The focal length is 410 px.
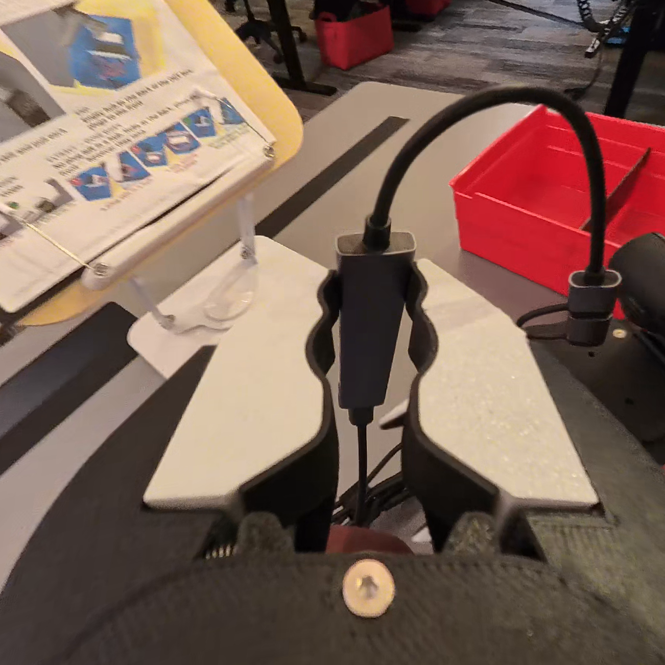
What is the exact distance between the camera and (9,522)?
1.426 feet

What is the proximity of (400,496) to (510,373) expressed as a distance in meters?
0.28

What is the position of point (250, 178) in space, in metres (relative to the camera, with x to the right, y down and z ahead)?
(-0.078, -0.154, 0.407)

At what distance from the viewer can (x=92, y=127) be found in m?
0.37

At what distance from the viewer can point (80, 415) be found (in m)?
0.49

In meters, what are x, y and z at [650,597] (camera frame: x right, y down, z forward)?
(0.040, 0.033, 0.050)

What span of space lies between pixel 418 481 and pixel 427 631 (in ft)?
0.09

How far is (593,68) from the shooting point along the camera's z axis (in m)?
2.04

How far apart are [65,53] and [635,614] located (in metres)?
0.49

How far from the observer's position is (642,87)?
1.85 metres

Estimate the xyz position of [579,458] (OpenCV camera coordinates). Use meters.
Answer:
(0.041, 0.021, 0.066)

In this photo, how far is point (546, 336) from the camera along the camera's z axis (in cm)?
23.9

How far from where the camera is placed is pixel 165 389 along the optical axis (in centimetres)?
8.6

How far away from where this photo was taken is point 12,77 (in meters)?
0.35

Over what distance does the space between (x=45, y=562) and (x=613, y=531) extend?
0.256ft

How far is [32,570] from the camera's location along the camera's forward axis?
61 millimetres
